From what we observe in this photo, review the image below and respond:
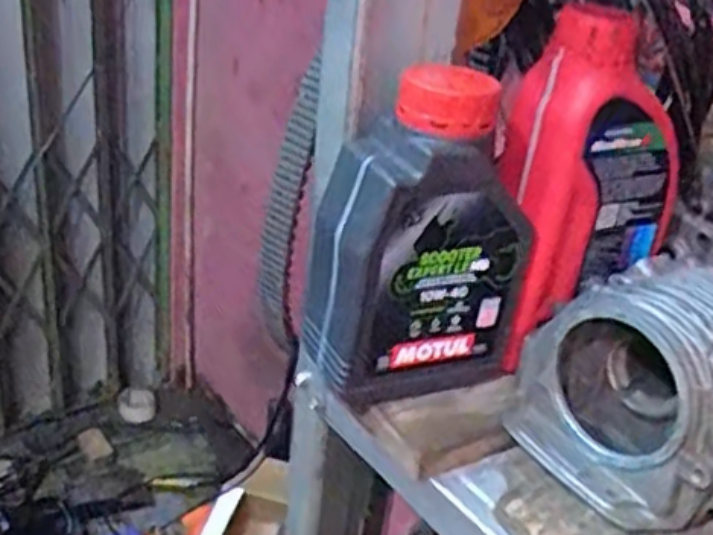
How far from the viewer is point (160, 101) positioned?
6.020ft

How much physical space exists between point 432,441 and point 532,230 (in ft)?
0.439

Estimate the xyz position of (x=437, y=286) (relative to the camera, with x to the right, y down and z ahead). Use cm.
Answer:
(4.5, 1.1, 50.0)

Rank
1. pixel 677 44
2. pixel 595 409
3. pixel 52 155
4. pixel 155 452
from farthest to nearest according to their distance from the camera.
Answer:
1. pixel 155 452
2. pixel 52 155
3. pixel 677 44
4. pixel 595 409

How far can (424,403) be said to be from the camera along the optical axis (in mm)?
524

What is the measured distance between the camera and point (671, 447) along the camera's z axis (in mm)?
454

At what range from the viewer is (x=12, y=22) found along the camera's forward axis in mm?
1579

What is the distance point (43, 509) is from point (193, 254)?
25.63 inches

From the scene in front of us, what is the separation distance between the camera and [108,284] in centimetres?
202.9

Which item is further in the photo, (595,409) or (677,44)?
(677,44)

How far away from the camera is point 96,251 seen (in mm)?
1962

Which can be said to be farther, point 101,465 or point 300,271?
point 101,465

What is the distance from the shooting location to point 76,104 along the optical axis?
1691mm

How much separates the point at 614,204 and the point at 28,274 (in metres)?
1.628

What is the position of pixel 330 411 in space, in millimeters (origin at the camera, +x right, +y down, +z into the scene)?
(-17, 95, 588)

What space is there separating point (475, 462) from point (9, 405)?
69.58 inches

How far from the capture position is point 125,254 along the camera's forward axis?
79.04 inches

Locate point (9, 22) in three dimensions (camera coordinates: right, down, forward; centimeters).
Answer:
(-62.7, -44.5, 157.9)

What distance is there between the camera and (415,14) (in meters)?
0.522

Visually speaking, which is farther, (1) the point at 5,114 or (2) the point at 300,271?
(1) the point at 5,114

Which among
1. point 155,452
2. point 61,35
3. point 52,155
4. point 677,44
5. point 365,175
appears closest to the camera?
point 365,175

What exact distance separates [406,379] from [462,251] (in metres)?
0.084

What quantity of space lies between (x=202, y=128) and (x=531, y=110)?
1.451 m
